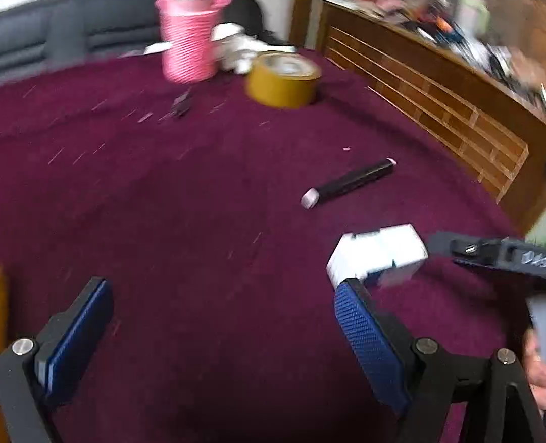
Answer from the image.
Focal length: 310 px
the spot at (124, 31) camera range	106 cm
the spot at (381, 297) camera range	24 cm
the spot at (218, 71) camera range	49 cm
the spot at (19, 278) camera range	18 cm
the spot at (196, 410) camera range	16 cm
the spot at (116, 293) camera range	20 cm
